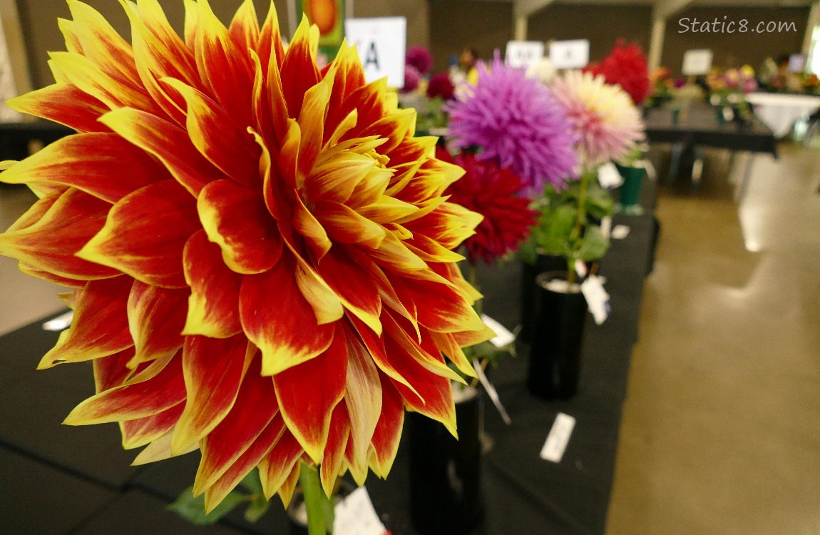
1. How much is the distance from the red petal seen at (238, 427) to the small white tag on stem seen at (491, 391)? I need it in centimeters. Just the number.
48.8
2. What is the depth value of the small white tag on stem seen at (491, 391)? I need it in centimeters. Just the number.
80.5
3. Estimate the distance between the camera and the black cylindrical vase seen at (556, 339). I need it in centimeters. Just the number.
90.1
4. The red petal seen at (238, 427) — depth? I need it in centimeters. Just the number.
37.4
